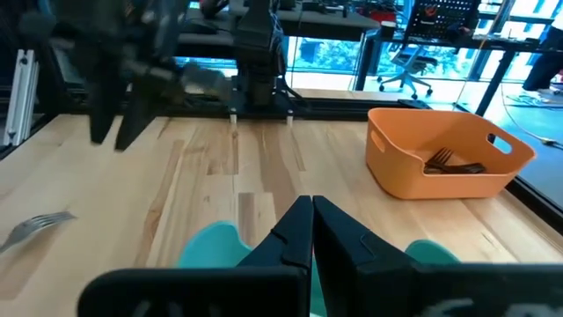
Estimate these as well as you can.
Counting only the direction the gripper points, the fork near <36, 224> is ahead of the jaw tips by 14.5 centimetres.
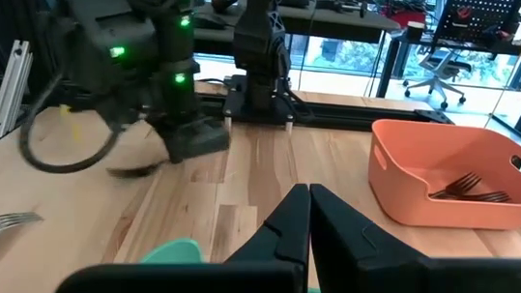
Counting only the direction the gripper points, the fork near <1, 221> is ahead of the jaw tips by 15.3 centimetres.
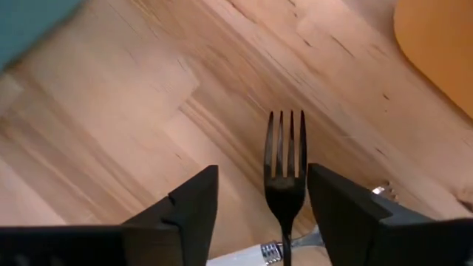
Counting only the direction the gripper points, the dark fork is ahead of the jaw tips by 1.0 centimetres.
